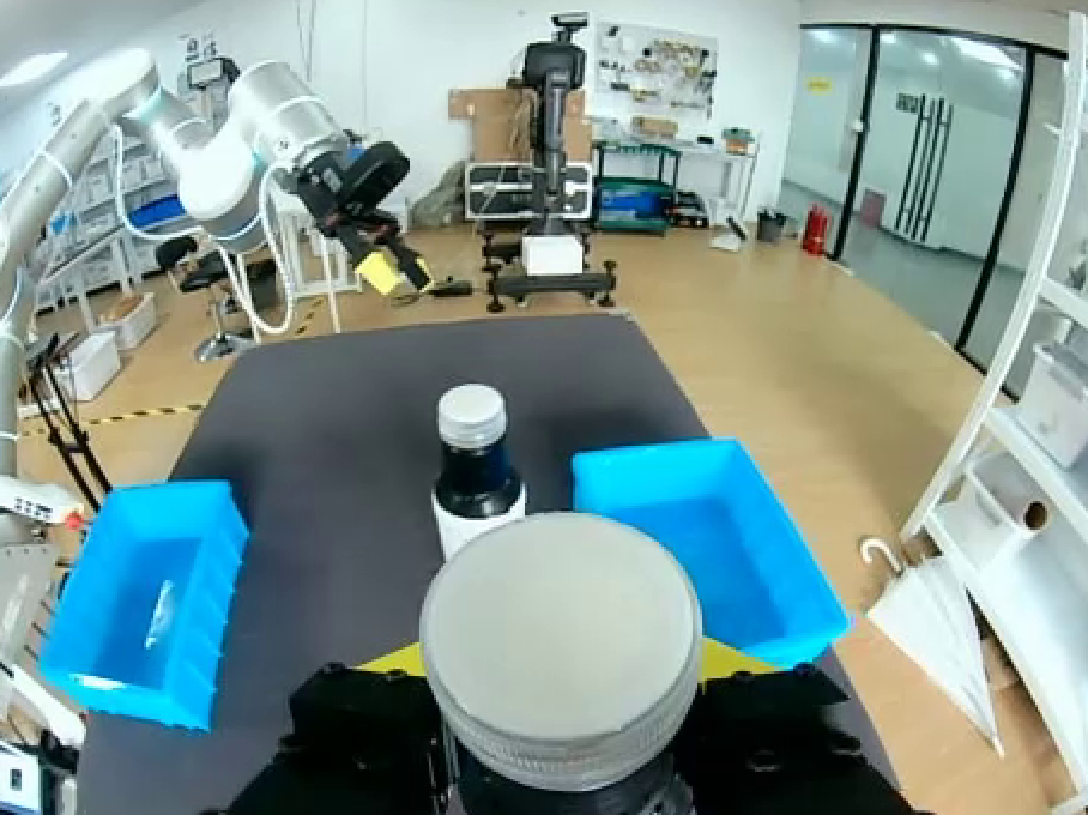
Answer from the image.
- estimated width of the cap @ column 473, row 418 (mm): 39
- estimated depth of the bottle @ column 480, row 490 (mm): 313
- 3D distance between the cap @ column 473, row 418 and the bottle @ column 480, row 490 (mm): 53
